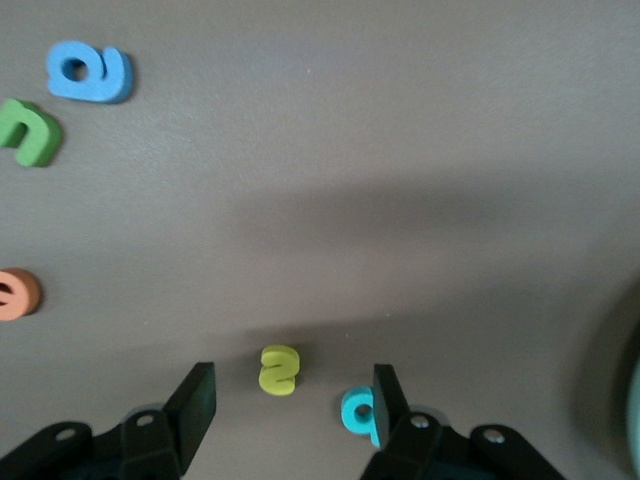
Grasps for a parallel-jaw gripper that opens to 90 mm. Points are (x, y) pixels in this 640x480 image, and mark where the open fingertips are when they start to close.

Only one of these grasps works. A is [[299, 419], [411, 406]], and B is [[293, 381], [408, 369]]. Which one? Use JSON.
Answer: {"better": "A", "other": "misses"}

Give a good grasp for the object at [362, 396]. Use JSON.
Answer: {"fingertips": [[321, 411], [387, 404]]}

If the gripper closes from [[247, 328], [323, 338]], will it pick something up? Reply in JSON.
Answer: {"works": false, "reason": "misses"}

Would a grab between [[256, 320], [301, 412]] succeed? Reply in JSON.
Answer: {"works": true}

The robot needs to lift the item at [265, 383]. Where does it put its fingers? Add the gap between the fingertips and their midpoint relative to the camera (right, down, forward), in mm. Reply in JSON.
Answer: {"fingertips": [[240, 365], [318, 371]], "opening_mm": 41, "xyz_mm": [-23, 67, 204]}

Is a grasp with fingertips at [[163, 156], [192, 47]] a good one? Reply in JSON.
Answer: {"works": false, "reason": "misses"}

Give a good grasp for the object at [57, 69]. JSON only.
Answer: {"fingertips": [[93, 21], [93, 128]]}

